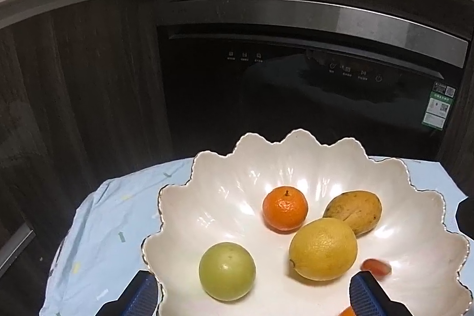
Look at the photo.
- Would a depth camera at this viewpoint give the built-in appliance at column 270, row 67 a lesser depth reading than the large orange mandarin at column 285, row 207?
= no
- Say the lemon at column 322, row 250 is blown rightward. Does it drift toward the middle or the edge of the image?
= the edge
- Sorting by position in the frame with the lowest in the image listed first, which of the lemon at column 322, row 250 or the built-in appliance at column 270, row 67 comes first?
= the lemon
- Does the lemon at column 322, row 250 come after or before the image centre in a left-to-right scan?
= after
